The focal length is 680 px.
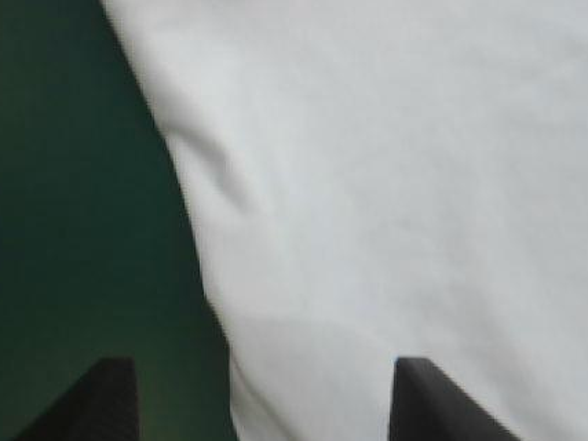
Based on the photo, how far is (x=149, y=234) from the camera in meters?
0.324

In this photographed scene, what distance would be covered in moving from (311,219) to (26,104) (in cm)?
15.4

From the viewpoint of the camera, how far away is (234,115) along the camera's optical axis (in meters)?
0.319

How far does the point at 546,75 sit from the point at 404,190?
79 mm

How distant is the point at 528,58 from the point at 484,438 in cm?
25.4

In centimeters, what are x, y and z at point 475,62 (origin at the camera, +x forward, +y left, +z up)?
(31.1, -8.1, 7.1)

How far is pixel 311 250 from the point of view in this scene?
12.11 inches

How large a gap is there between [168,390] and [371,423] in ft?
0.314

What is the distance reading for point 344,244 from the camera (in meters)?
0.306

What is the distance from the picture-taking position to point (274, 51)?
32.3 cm

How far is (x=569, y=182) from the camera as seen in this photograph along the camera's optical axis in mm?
304

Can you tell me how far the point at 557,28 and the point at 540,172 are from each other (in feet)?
0.211

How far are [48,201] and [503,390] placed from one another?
0.750 ft

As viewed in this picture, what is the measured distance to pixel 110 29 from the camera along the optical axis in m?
0.334

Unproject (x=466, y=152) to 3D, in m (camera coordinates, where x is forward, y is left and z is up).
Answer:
(0.309, -0.076, 0.030)

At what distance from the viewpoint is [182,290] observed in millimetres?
320

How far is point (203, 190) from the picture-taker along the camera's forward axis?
31.8 centimetres

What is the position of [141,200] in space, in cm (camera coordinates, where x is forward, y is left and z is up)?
(32.5, 7.4, 1.0)
